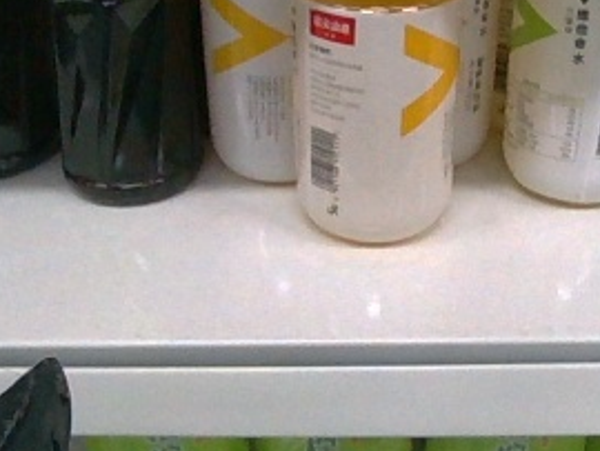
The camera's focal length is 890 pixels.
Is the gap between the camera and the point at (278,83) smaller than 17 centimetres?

No.

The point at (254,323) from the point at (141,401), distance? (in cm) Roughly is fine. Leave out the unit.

5

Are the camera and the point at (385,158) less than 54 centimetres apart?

Yes.

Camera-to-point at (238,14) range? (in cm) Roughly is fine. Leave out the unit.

36

